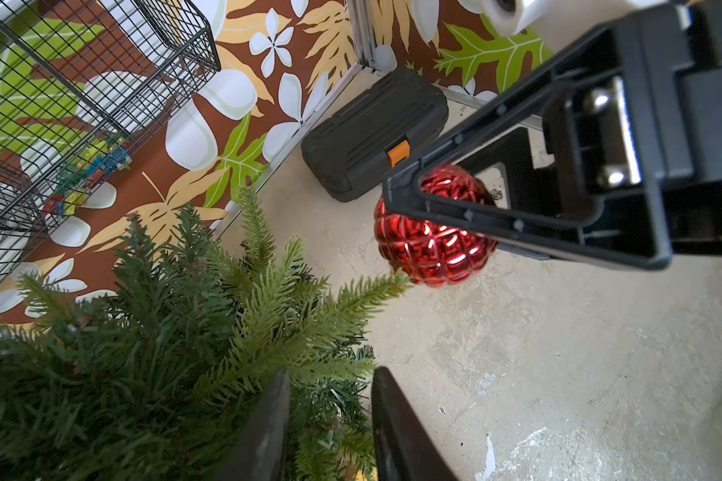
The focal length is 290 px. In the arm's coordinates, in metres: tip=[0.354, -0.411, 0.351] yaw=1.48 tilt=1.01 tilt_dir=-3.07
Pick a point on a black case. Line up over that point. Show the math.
Black case: pixel (375, 133)
Spot straight below the gripper: (395, 393)
Gap right in the picture ≈ 0.015 m, after correcting for the viewing angle (in raw pixels, the point is left of the landing spot)
Gap up in the picture ≈ 0.356 m
Picture right, in the arm's axes = (cos(yaw), sin(yaw)) = (cos(1.48), sin(1.48)) = (0.091, 0.996)
Picture up, in the arm's axes = (-sin(yaw), cos(yaw)) = (-0.996, 0.091)
Move = gap right × picture right + gap up × picture up = 0.015 × (0.091, 0.996) + 0.356 × (-0.996, 0.091) = (-0.353, 0.047) m
New position = tip + move = (0.354, -0.411) + (-0.353, 0.047) = (0.001, -0.364) m
Length of the move = √((-0.353)² + 0.047²) = 0.356 m
Lined up already (within 0.02 m)? 0.356 ≥ 0.02, so no
